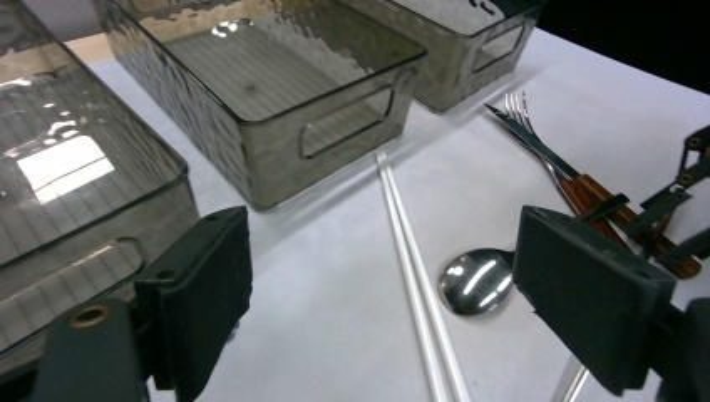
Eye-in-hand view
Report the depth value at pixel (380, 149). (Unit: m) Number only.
0.302
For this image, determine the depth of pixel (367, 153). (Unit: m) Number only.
0.296
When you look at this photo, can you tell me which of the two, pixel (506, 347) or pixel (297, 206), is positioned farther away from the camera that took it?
pixel (297, 206)
